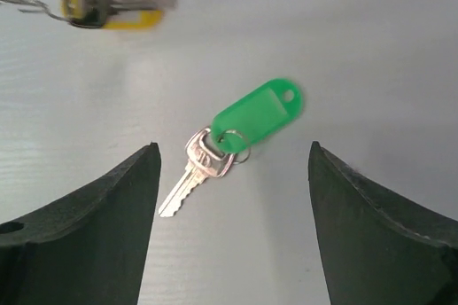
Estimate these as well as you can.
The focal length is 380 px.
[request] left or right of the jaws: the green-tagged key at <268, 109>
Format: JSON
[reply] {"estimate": "right"}
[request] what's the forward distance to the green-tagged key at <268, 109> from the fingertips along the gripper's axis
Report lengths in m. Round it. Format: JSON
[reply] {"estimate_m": 0.04}
